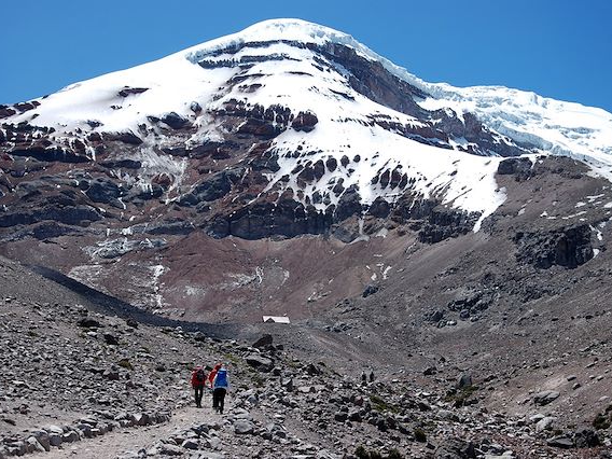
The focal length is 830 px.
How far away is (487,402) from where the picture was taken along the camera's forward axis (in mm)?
58821

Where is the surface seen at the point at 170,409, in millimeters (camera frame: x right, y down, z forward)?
(-5374, 7174, 33080)

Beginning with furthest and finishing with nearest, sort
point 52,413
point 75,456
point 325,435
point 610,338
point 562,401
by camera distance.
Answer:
point 610,338 > point 562,401 > point 325,435 > point 52,413 > point 75,456

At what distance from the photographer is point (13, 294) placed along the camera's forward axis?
6628 cm

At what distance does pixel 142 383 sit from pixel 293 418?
7.24 m

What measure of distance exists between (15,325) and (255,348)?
24.8 metres

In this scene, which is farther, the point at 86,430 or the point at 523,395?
the point at 523,395

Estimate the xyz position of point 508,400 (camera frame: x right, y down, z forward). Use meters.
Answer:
(13.99, 11.82, 57.27)

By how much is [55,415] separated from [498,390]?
4049 cm

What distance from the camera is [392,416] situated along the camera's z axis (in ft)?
138

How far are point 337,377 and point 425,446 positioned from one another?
2274 cm

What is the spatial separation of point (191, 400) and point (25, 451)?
14894 mm

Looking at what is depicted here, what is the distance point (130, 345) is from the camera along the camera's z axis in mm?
45172

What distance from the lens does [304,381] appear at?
47.7m

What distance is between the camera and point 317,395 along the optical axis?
136ft

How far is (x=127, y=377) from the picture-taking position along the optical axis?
36.6 meters

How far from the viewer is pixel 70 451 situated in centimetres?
2321

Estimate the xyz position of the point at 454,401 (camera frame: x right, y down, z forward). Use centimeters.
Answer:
(1108, 1285, 6194)

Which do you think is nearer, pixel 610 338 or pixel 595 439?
pixel 595 439

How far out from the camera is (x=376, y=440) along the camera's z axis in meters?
35.0

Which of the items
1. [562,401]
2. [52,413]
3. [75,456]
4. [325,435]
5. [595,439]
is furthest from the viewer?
[562,401]

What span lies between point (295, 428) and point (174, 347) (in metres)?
18.6

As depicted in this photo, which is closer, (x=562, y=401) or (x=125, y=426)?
(x=125, y=426)
